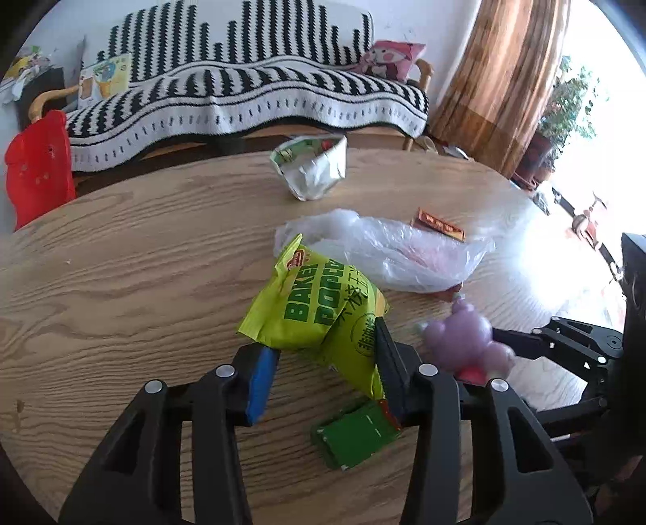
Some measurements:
direct distance the spot at (470, 448)–the spot at (498, 92) (millimetres): 2261
camera depth of the spot at (206, 297) (millimetres): 163
the spot at (307, 337) depth (millimetres): 101
the spot at (470, 448) distance from viewpoint (millimetres): 113
the spot at (260, 222) / the spot at (212, 166) distance (millimetres): 125
